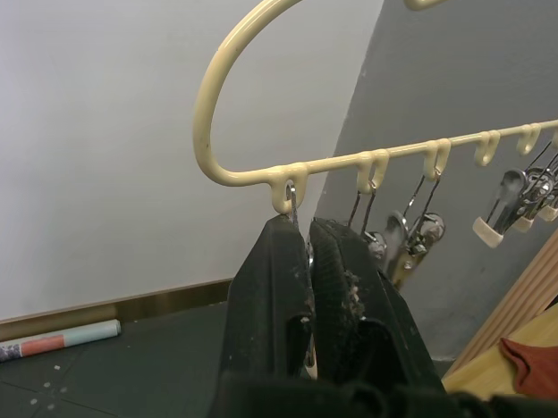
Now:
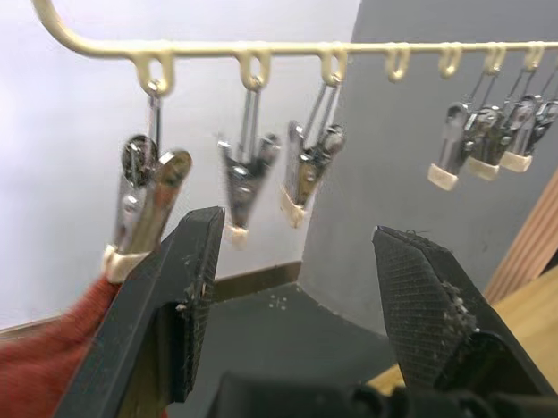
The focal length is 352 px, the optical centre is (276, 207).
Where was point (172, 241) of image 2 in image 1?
on the gripper
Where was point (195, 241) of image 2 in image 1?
on the gripper
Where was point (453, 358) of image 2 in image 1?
on the gripper
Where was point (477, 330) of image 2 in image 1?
on the gripper
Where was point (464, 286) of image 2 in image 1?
on the gripper
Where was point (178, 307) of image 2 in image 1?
on the gripper
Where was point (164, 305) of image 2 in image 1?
on the gripper
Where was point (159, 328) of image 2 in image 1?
on the gripper
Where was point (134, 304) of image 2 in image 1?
on the gripper
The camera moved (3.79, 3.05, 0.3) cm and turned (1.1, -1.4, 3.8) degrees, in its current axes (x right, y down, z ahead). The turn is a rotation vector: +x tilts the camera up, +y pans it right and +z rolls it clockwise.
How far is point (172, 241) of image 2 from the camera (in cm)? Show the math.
Same point in image 1: it moves with the camera, so can't triangulate
Depth ≈ 7.7 cm
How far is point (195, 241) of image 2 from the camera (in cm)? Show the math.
Same point in image 1: it moves with the camera, so can't triangulate
Depth ≈ 7.7 cm
